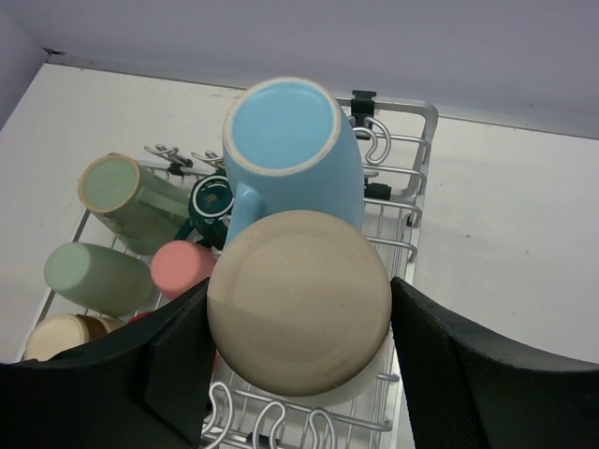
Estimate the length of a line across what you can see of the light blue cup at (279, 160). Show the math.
Physical span ≈ 6.8 cm
Edge pixels: (225, 162), (361, 158)
Span in pixels = √((361 − 225)² + (162 − 158)²) = 136 px
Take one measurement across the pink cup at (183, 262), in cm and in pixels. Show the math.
Physical span ≈ 6.0 cm
Edge pixels: (153, 282), (206, 248)
Span in pixels = √((206 − 153)² + (282 − 248)²) = 63 px
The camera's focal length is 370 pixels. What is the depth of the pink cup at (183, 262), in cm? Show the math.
Distance from the camera = focal length × physical span ÷ span in pixels = 370 × 6.0 ÷ 63 = 35.2 cm
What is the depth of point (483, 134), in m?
0.550
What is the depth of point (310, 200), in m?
0.176
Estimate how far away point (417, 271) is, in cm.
48.3
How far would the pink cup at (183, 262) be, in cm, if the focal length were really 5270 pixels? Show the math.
Distance from the camera = focal length × physical span ÷ span in pixels = 5270 × 6.0 ÷ 63 = 501.9 cm
